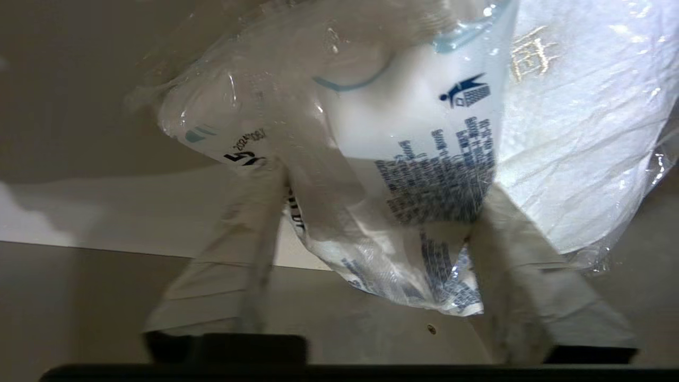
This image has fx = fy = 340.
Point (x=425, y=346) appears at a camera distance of 9 in.
